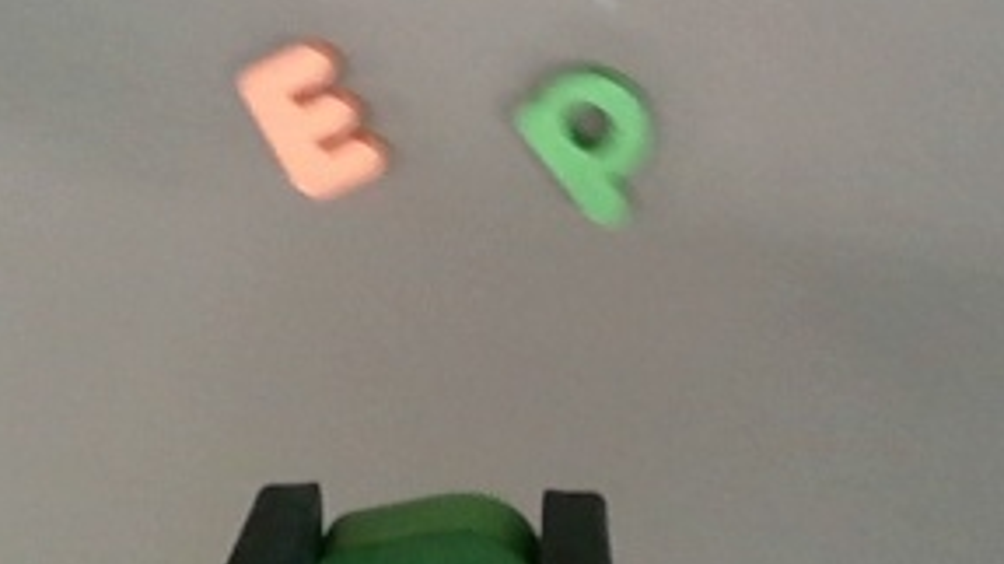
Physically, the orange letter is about 3.4 cm in length.
